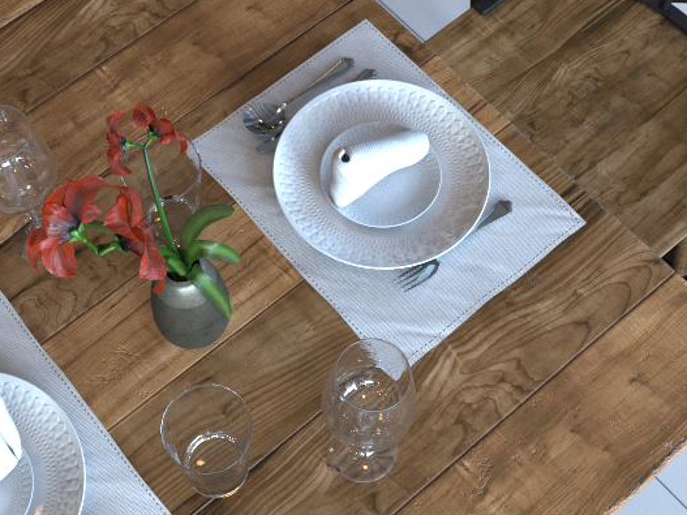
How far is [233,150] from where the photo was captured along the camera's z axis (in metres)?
1.27

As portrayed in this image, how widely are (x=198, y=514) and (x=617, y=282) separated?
49 centimetres

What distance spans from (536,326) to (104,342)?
17.3 inches

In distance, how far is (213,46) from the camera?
1331mm

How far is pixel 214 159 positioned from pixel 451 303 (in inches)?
11.9

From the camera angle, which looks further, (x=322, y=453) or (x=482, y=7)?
(x=482, y=7)

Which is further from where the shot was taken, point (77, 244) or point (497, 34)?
point (497, 34)

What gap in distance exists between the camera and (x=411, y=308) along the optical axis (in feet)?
3.93

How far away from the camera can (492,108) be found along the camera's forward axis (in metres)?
1.30

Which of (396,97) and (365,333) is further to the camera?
(396,97)

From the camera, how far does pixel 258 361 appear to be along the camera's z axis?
117 cm

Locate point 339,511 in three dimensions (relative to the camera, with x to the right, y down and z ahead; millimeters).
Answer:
(-5, 239, 1112)

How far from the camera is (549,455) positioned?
3.74 feet

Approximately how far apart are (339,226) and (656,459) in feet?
1.26

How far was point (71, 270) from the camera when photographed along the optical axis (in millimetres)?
919

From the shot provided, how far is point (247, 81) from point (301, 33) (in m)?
0.09

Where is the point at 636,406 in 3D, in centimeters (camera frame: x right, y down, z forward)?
(28, 14, 116)

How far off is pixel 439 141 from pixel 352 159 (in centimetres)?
19

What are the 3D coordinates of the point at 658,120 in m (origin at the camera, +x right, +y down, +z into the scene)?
(0.44, -0.19, 1.64)

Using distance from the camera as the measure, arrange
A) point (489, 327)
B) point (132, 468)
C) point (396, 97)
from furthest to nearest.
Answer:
point (396, 97) → point (489, 327) → point (132, 468)

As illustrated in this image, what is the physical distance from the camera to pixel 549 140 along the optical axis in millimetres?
1623

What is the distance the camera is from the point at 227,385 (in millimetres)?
1159

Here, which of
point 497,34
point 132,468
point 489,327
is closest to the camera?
point 132,468
